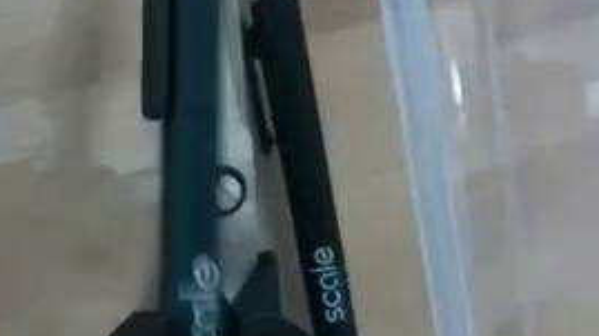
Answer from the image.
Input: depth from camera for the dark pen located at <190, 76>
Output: It's roughly 137 mm from the lens.
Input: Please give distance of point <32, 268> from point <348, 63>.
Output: About 94 mm, straight-line.
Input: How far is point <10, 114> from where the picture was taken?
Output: Around 142 mm.
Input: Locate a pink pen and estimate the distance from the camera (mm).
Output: This photo doesn't show any pink pen.
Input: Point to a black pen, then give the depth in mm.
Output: <303, 234>, 158 mm
